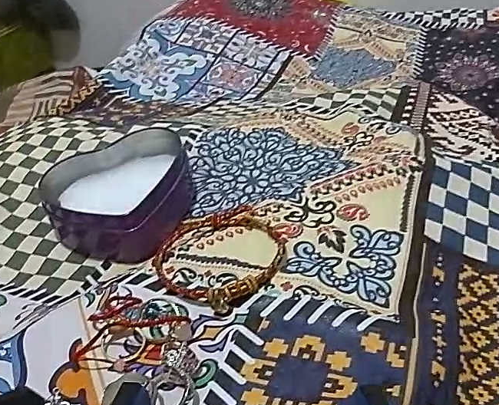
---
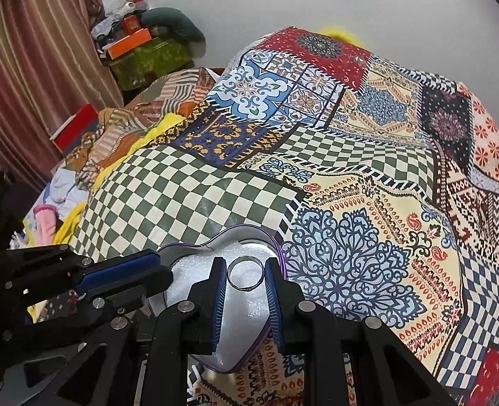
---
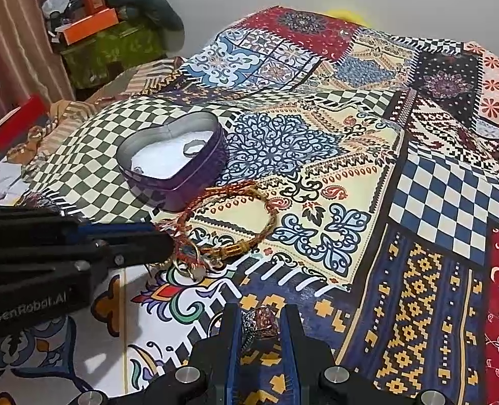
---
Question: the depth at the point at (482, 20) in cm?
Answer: 84.9

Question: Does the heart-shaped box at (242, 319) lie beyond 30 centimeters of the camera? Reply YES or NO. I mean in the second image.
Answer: NO

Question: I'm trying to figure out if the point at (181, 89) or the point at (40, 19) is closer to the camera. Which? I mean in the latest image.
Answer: point at (181, 89)

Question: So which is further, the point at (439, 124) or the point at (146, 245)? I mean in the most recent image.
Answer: point at (439, 124)

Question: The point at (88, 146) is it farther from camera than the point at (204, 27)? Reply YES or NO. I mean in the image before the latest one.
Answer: NO

